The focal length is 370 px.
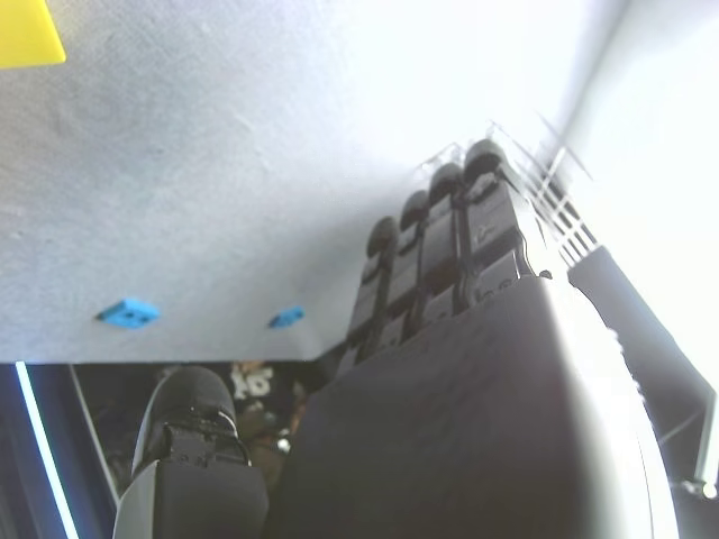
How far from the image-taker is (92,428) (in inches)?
20.98

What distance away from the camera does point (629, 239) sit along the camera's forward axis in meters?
0.53

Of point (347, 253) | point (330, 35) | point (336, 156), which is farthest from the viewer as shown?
point (347, 253)

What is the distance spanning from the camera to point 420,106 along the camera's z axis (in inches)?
11.44

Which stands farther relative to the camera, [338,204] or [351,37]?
[338,204]

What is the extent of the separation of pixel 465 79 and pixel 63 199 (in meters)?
0.28

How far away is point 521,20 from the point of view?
0.27m

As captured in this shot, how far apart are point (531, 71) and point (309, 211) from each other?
0.779 feet

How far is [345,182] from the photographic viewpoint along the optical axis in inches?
12.80

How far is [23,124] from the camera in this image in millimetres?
153

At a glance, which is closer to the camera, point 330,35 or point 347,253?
point 330,35

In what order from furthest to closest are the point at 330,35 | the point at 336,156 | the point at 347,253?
1. the point at 347,253
2. the point at 336,156
3. the point at 330,35

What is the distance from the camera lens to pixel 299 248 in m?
0.39

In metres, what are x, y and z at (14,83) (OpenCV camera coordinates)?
(-0.146, -0.080, 0.140)

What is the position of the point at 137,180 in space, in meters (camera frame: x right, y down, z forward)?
(-0.142, -0.061, 0.211)

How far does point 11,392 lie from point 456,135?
24.71 inches

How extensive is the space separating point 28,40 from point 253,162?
13.2 centimetres

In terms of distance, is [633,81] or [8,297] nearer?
[8,297]

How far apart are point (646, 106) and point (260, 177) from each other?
0.40 meters

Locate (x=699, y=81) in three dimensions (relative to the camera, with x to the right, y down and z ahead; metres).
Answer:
(0.282, -0.185, 0.323)

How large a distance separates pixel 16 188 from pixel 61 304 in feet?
0.41

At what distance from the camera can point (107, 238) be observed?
0.24 meters

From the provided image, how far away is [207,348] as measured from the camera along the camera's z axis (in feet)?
1.64
